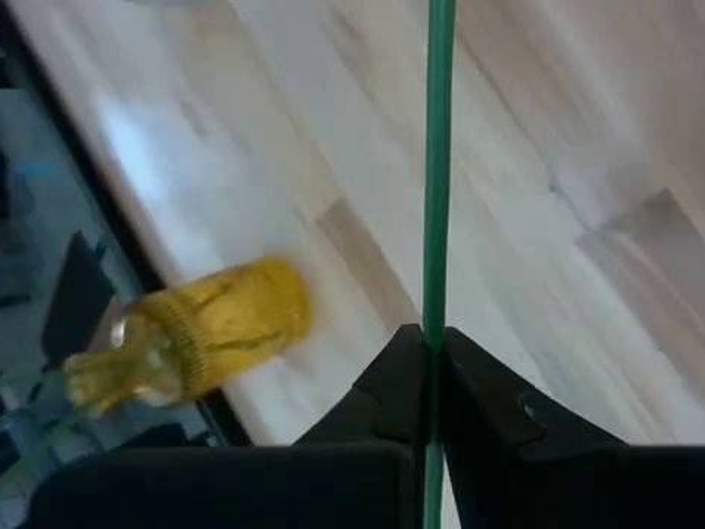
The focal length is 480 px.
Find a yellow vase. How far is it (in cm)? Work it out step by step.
Pixel: (206, 328)
Opposite edges: (169, 288), (204, 392)
Size in the image = √((204 − 169)² + (392 − 288)²) = 110 px
Real size ≈ 6.0 cm
Depth = focal length × real size ÷ size in the image = 480 × 6.0 ÷ 110 = 26.2 cm
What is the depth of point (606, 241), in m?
0.19
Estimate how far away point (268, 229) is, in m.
0.31
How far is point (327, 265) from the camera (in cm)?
29.1
